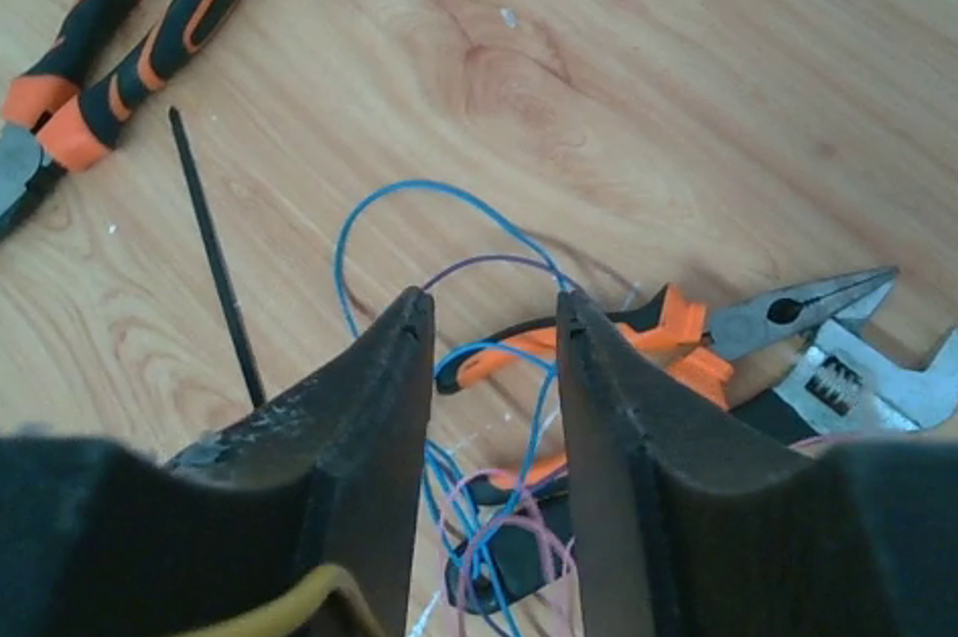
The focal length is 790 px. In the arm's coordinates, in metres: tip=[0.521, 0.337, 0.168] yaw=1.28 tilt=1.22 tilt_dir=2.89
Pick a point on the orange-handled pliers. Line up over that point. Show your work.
Orange-handled pliers: pixel (61, 126)
Spot straight below the gripper: (525, 397)
Gap right in the image ≈ -0.185 m
Gap up in the image ≈ 0.105 m
Image right, in the arm's axes = (cos(yaw), sin(yaw)) = (cos(1.28), sin(1.28)) = (0.287, 0.958)
Image up, in the arm's axes = (-sin(yaw), cos(yaw)) = (-0.958, 0.287)
Move = gap right × image right + gap up × image up = -0.185 × (0.287, 0.958) + 0.105 × (-0.958, 0.287) = (-0.154, -0.147) m
Target = tip + move = (0.521, 0.337) + (-0.154, -0.147) = (0.367, 0.190) m
Distance to move = √((-0.154)² + (-0.147)²) = 0.213 m
Lined up to begin with (within 0.02 m)? 0.213 ≥ 0.02, so no
